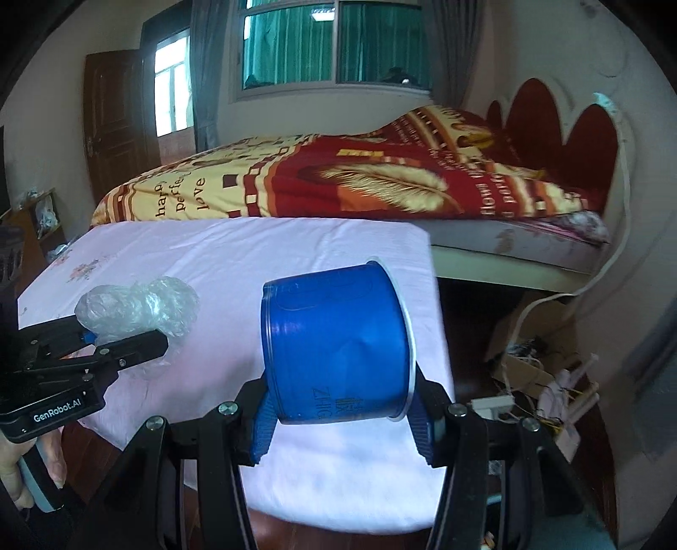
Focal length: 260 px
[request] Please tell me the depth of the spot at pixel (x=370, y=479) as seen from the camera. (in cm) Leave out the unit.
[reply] 17
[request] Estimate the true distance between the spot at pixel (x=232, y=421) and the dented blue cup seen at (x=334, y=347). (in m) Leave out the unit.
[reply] 0.04
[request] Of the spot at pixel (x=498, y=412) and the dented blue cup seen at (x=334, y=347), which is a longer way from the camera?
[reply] spot at pixel (x=498, y=412)
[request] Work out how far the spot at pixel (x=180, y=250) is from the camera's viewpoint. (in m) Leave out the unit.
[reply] 0.47
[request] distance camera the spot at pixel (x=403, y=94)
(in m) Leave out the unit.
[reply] 1.48
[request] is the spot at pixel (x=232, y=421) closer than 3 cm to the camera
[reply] nope
